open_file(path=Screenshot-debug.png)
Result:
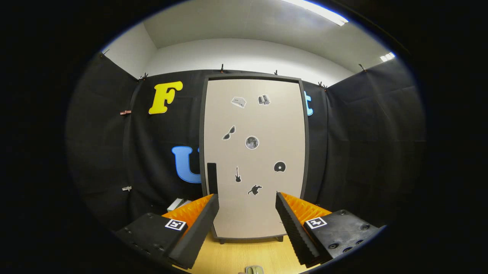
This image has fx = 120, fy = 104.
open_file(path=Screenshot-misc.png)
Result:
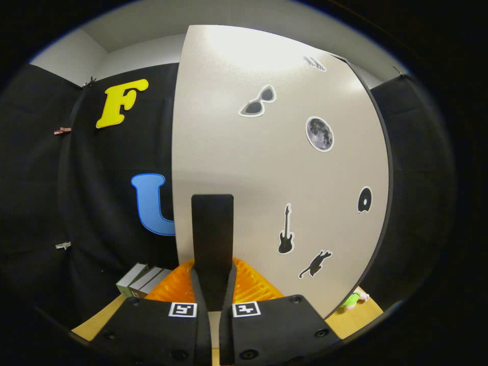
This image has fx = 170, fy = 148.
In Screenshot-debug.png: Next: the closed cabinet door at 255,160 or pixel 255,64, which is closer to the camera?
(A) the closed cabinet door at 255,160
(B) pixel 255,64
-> A
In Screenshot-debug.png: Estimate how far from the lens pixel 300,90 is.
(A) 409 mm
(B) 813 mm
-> A
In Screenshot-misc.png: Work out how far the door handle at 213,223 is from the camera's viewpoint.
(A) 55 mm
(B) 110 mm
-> B
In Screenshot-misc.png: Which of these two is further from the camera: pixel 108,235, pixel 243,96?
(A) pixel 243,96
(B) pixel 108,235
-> B
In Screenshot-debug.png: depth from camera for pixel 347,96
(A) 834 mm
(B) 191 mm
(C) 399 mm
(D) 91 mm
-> A
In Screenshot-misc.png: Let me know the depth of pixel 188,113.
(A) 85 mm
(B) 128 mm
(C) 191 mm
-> B
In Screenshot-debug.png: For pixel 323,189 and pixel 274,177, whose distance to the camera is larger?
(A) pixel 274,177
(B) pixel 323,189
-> B
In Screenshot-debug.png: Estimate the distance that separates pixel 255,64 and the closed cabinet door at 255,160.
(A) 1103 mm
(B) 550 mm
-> A
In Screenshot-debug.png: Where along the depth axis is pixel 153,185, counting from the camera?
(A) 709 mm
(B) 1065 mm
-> A
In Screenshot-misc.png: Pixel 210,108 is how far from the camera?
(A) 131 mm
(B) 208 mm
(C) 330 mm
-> A
